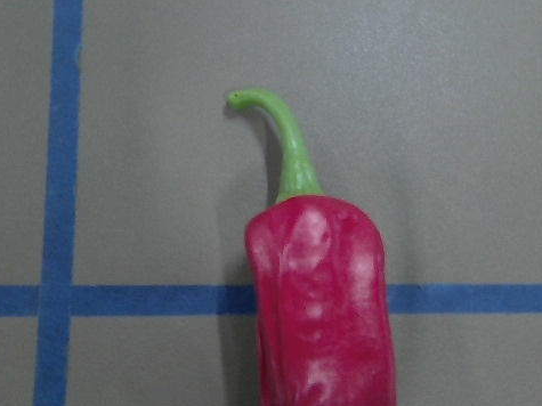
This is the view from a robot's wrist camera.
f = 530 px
For this image, determine the depth of point (105, 176). Answer in cm.
Answer:
18.0
Find the distance between point (54, 290) and the camera. Answer in cm.
Answer:
17.2
How far is point (54, 290) away from point (218, 384)? Answer in cm.
Answer:
6.2
Estimate how far from the lens point (539, 232) is. Answer in cm.
Answer:
18.5
How far is point (218, 384) from where the picture was taken? Answer in cm.
Answer:
16.9
